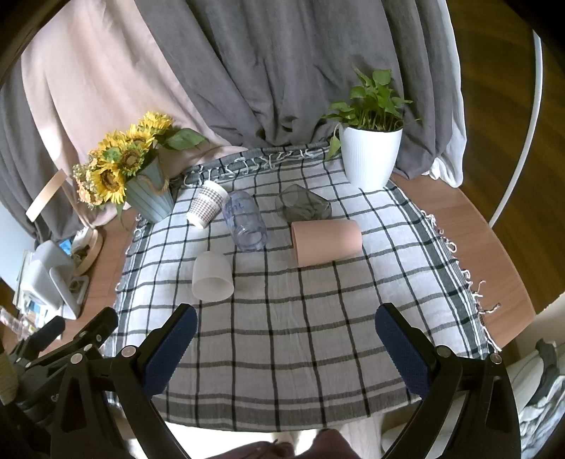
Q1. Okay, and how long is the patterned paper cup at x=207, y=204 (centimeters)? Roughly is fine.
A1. 11 cm

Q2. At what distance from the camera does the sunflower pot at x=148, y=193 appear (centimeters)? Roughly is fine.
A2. 45 cm

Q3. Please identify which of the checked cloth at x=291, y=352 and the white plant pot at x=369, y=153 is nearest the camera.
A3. the checked cloth

